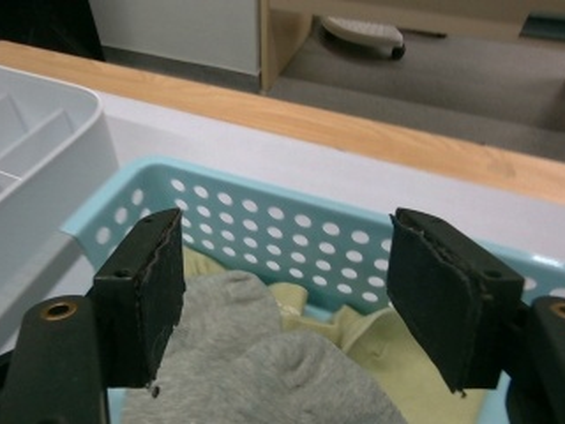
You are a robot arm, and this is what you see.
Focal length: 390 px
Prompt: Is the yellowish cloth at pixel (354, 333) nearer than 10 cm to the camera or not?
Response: no

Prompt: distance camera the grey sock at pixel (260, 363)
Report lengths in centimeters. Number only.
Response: 17.9

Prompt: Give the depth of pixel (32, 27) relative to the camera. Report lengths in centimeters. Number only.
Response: 126.9

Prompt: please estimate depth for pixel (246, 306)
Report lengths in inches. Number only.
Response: 8.3

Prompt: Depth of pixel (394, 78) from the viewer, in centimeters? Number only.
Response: 162.3

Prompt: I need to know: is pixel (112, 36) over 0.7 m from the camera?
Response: yes

